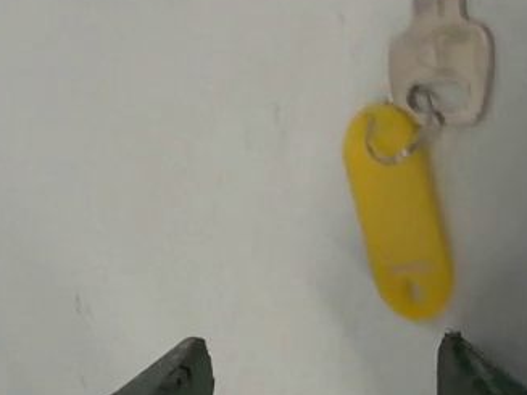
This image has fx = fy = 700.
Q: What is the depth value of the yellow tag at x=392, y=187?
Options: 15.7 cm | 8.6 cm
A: 15.7 cm
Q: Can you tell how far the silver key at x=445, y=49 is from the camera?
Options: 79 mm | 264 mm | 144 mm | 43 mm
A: 144 mm
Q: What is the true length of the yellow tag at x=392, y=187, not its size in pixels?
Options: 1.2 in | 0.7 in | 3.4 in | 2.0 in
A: 2.0 in
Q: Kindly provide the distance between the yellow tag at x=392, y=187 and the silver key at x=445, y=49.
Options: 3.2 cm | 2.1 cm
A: 3.2 cm
